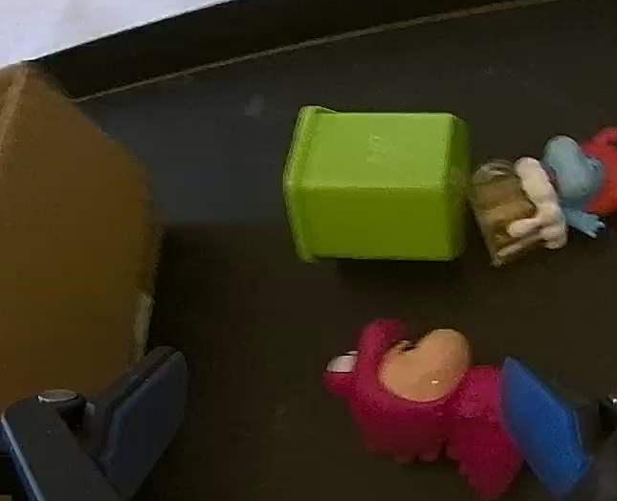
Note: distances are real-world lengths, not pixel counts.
- Distance (pixel column 311, row 429, pixel column 239, row 79): 174 mm.
- measured distance pixel column 342, row 254 to pixel column 402, row 474: 74 mm.
- pixel column 64, row 356 distance from viewpoint: 220 mm.
